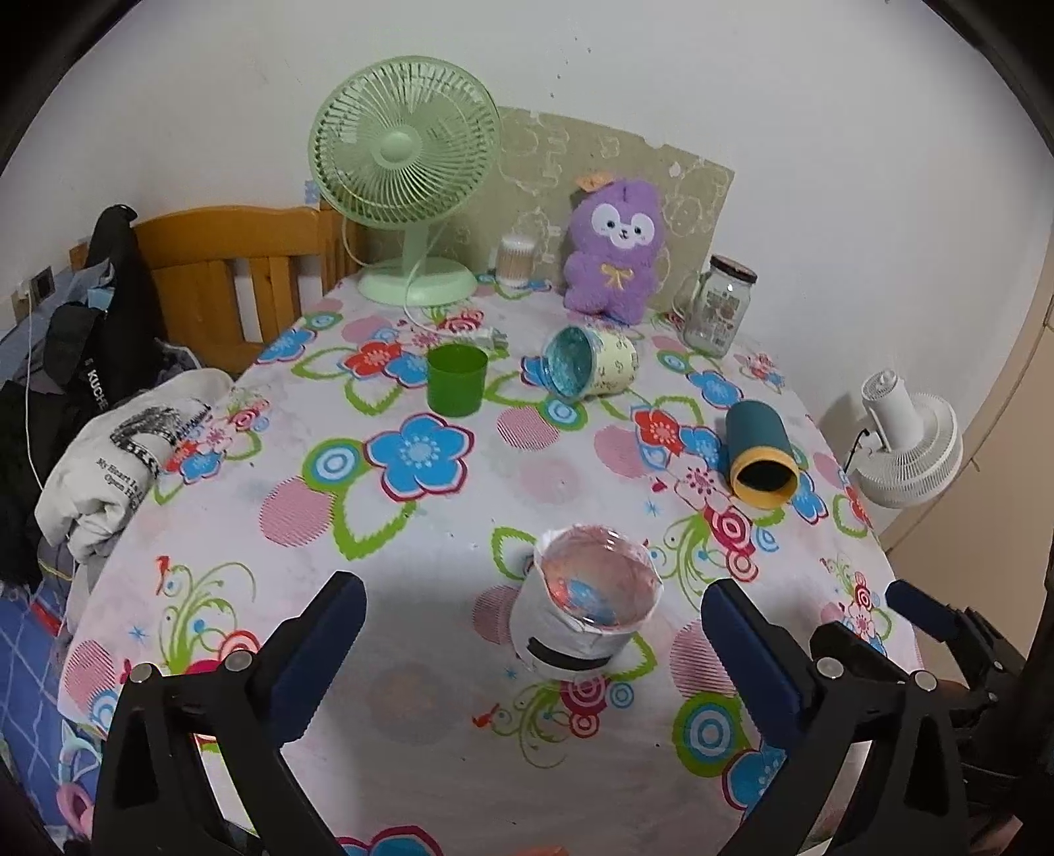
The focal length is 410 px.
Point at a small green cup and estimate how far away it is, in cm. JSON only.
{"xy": [455, 367], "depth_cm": 35.1}
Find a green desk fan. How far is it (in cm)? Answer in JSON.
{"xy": [404, 141], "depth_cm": 30.5}
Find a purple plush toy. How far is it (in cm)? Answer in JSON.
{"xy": [616, 227], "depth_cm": 49.1}
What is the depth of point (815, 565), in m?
0.29
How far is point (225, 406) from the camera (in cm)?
30.1
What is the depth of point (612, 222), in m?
0.49
